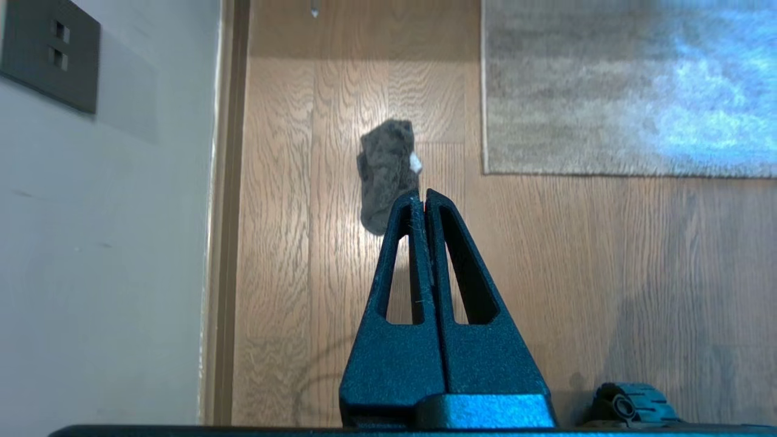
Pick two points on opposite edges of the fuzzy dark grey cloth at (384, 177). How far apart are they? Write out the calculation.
Actual size ≈ 9.2 cm
Edges: (361, 179), (417, 175)
Apparent size = √((417 − 361)² + (179 − 175)²) = 56 px
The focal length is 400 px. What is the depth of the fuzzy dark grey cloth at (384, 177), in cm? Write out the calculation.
Distance = focal length × actual size / apparent size = 400 × 9.2 / 56 = 65.7 cm
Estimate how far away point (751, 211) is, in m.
0.642
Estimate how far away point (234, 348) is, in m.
0.633
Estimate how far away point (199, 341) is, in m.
0.560
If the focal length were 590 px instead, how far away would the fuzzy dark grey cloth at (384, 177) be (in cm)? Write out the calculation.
Distance = focal length × actual size / apparent size = 590 × 9.2 / 56 = 96.9 cm
